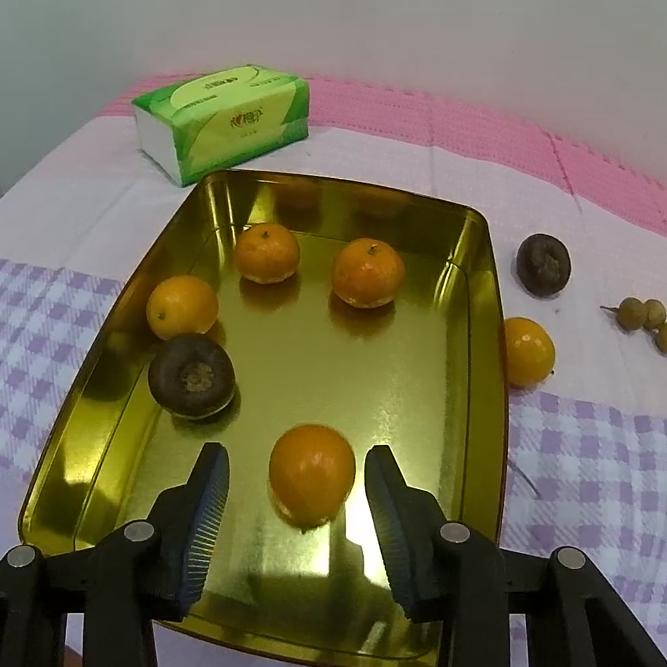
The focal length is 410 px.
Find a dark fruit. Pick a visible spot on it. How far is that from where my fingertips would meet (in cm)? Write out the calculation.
Where the fingertips would meet: pixel (293, 454), depth ≈ 13.1 cm
Dark fruit: pixel (192, 370), depth ≈ 18.2 cm
Forward = object depth - fingertip depth = 18.2 - 13.1 = 5.1 cm
Right of the fingertips ≈ -4.7 cm
Down from the fingertips ≈ -2.5 cm
Distance = √(forward² + right² + down²) = √(5.1² + (-4.7)² + (-2.5)²) = 7.4 cm
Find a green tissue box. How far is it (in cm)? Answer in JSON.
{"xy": [217, 120], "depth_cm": 27.8}
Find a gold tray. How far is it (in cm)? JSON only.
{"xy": [411, 374], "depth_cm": 20.9}
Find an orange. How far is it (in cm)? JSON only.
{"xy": [312, 460], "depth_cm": 15.2}
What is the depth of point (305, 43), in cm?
40.8
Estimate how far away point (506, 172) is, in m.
0.325
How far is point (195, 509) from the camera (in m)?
0.086
